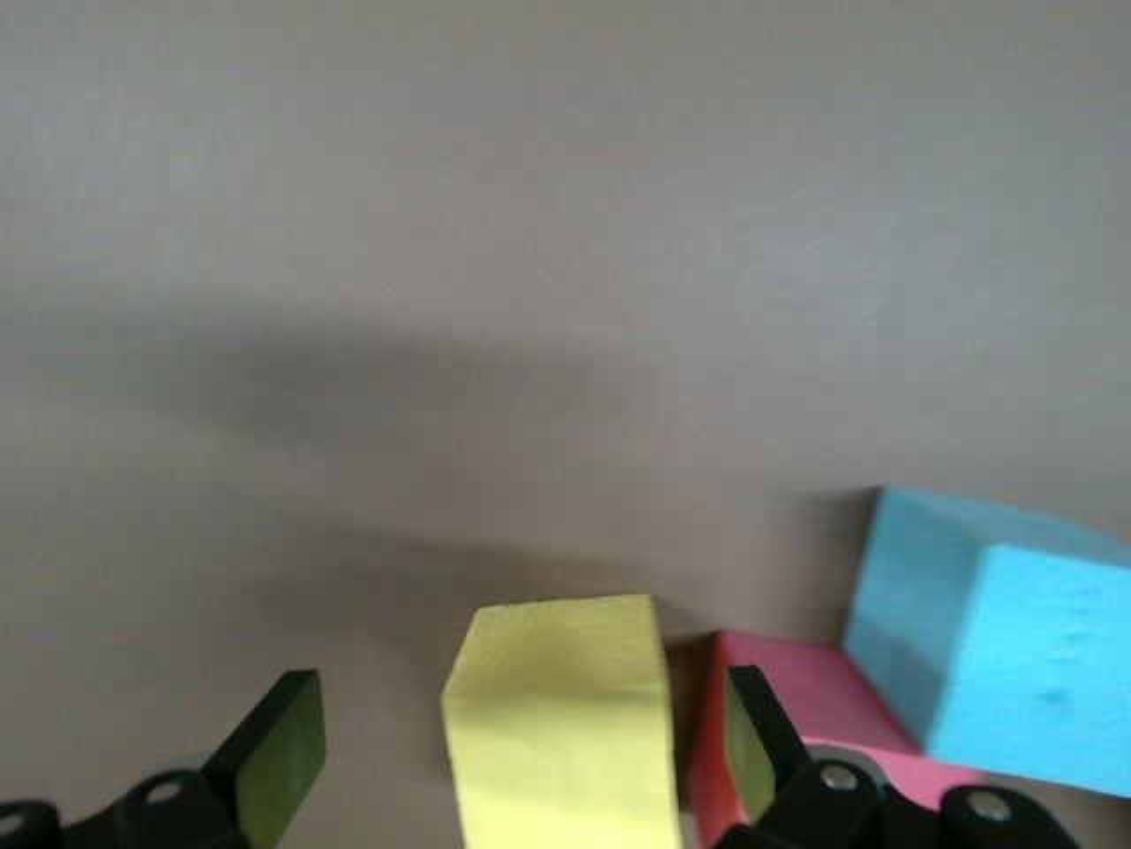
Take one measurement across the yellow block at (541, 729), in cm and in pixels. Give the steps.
Real span ≈ 5.5 cm
Edge pixels: (445, 737), (671, 720)
Span in the image = √((671 - 445)² + (737 - 720)²) = 227 px
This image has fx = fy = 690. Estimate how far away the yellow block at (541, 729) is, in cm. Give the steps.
Depth = focal length × real span / span in the image = 690 × 5.5 / 227 = 16.7 cm
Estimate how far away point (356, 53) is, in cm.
20.8
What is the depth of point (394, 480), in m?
0.228
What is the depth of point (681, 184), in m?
0.210
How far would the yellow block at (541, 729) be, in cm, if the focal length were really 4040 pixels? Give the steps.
Depth = focal length × real span / span in the image = 4040 × 5.5 / 227 = 97.9 cm
